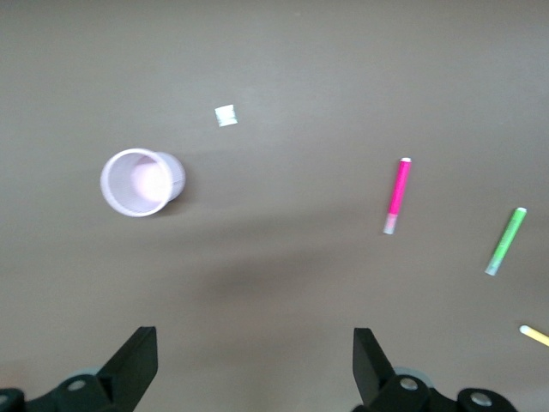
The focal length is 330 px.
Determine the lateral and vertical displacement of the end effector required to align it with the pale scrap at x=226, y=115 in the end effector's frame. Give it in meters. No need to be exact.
0.07 left and 0.18 up

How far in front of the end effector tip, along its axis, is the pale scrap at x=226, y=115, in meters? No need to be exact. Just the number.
0.37

